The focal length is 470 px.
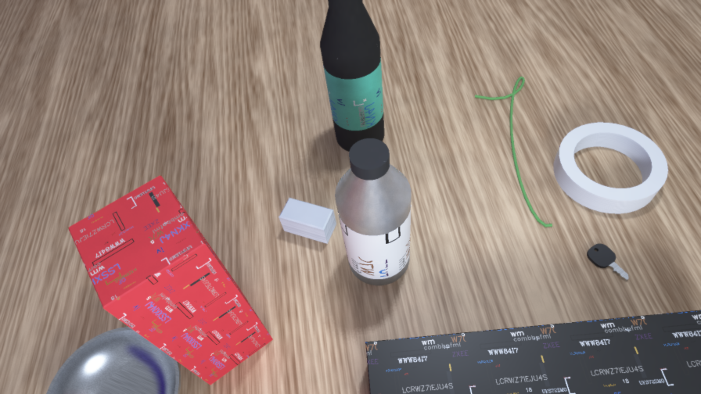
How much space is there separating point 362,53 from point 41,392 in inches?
17.16

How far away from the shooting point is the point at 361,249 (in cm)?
41.2

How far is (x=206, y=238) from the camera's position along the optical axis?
0.518 meters

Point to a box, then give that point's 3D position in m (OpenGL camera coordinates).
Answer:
[168,281], at (-0.114, -0.053, -0.295)

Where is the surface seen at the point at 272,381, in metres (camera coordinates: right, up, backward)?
(-0.070, -0.165, -0.425)

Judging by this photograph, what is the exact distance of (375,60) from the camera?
0.469m

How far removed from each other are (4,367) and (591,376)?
1.719ft

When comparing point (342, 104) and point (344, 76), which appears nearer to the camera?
point (344, 76)

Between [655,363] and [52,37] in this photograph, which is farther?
[52,37]

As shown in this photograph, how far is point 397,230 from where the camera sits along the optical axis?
390mm

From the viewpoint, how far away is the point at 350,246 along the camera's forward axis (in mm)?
423

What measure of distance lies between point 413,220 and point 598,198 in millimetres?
187

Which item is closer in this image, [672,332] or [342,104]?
[672,332]

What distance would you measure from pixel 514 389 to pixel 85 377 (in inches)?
14.59

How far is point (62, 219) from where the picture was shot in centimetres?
55.1

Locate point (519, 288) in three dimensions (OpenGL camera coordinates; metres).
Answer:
(0.162, -0.088, -0.452)

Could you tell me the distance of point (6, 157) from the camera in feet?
2.025

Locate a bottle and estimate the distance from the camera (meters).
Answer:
(375, 214), 0.369 meters

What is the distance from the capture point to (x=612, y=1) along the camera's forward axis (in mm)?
684
